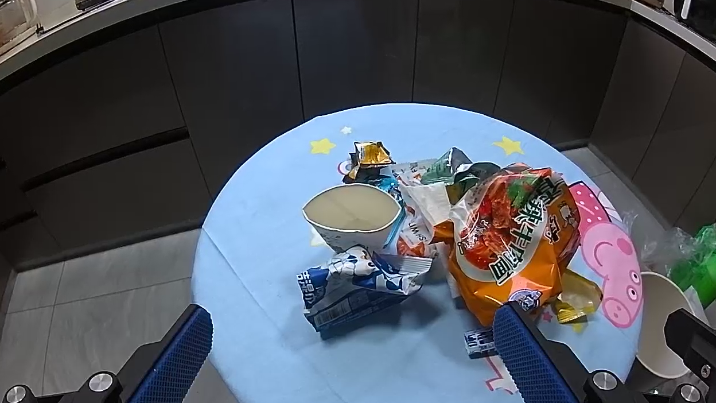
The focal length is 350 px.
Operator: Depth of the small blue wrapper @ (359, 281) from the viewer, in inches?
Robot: 11.3 inches or so.
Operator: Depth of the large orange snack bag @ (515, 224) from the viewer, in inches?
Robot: 11.5 inches or so.
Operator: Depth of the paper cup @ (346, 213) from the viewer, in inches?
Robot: 13.0 inches or so.
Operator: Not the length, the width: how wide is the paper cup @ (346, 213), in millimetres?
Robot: I'd say 58 millimetres.
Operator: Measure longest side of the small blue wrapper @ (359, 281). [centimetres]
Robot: 11.1 centimetres, roughly.
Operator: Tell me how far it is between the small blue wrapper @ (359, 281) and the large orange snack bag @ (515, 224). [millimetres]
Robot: Roughly 147 millimetres in a straight line.
